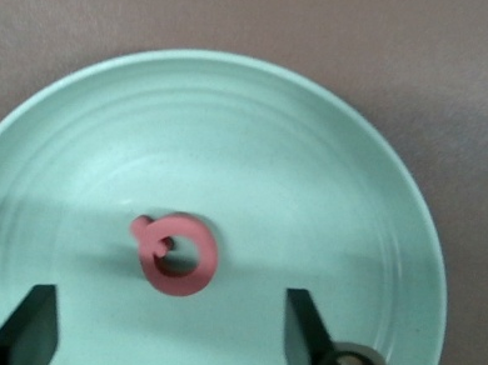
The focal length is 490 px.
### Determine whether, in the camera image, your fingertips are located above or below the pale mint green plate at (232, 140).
The fingertips appear below the pale mint green plate at (232, 140) in the camera image.

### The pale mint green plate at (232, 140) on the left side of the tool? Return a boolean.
False

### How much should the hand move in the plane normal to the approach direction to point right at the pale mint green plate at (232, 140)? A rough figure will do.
The alignment correction needed for the pale mint green plate at (232, 140) in the tool frame is 2 cm right and 6 cm up.

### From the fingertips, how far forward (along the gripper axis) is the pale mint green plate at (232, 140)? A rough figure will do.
Counting only the direction the gripper points, the pale mint green plate at (232, 140) is ahead of the jaw tips by 4 cm.

